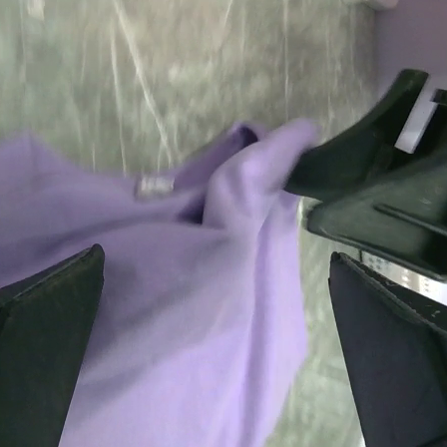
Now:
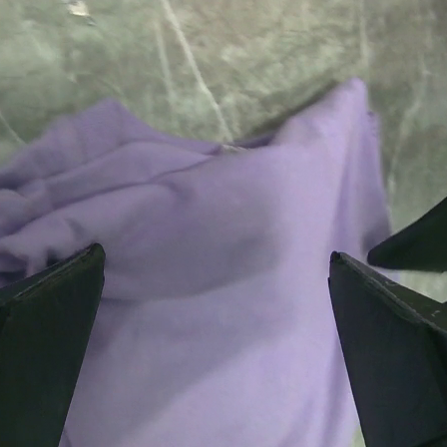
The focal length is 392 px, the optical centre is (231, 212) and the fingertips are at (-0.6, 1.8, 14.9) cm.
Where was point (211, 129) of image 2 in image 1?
[152, 145]
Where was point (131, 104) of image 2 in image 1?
[80, 111]
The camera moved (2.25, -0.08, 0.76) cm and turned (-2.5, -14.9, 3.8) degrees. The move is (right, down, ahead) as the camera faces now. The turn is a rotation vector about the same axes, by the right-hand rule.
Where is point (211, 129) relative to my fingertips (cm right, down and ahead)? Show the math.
Same point in image 1: (152, 145)
Lens distortion: small
Corrected for the turn = (152, 145) rotated by (2.5, 14.9, -3.8) degrees = (250, 131)
Parallax in x = 250 - 211 = 39 px
Pixels from centre = 250 - 231 = 19 px
Depth = (focal length * move right - pixels from centre * move ahead) / parallax = (392 * 2.25 - 19 * 0.76) / 39 = (882 - 14.44) / 39 = 867.56 / 39 = 22.2 cm
Right of the camera = (x - centre x) * depth / focal length = (211 - 231) * 22.2 / 392 = -1.1 cm
Down from the camera = (y - centre y) * depth / focal length = (129 - 212) * 22.2 / 392 = -4.7 cm
From the fingertips = (right, down, depth) - fingertips = (-1.1, -4.7, 22.2) - (-0.6, 1.8, 14.9) = (-0.5, -6.5, 7.3) cm
Is that point where the fingertips would close? no
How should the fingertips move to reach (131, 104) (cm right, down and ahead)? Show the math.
Same point in image 1: (80, 111)
Lens distortion: small
Corrected for the turn = (80, 111) rotated by (2.5, 14.9, -3.8) degrees = (181, 106)
Parallax in x = 181 - 131 = 50 px
Pixels from centre = 181 - 231 = -50 px
Depth = (focal length * move right - pixels from centre * move ahead) / parallax = (392 * 2.25 - (-50) * 0.76) / 50 = (882 - (-38)) / 50 = 920 / 50 = 18.4 cm
Right of the camera = (x - centre x) * depth / focal length = (131 - 231) * 18.4 / 392 = -4.7 cm
Down from the camera = (y - centre y) * depth / focal length = (104 - 212) * 18.4 / 392 = -5.1 cm
From the fingertips = (right, down, depth) - fingertips = (-4.7, -5.1, 18.4) - (-0.6, 1.8, 14.9) = (-4.1, -6.9, 3.5) cm
Is that point where the fingertips would close? no
